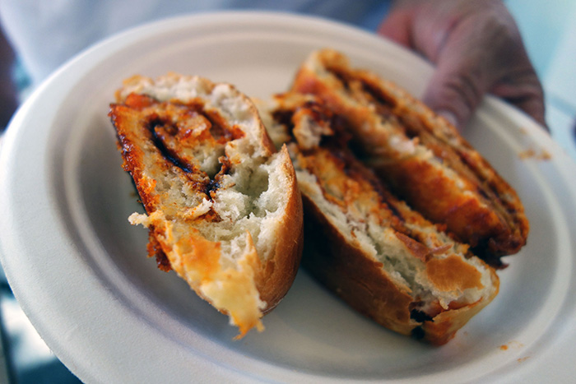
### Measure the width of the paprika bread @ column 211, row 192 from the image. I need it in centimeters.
Approximately 6.4 centimeters

